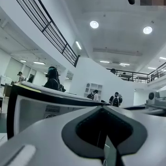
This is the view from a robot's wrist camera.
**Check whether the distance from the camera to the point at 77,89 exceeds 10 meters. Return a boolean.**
False

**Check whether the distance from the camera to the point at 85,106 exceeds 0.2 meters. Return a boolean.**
True

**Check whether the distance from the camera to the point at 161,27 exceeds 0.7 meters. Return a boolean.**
True

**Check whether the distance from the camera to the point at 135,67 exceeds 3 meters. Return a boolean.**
True

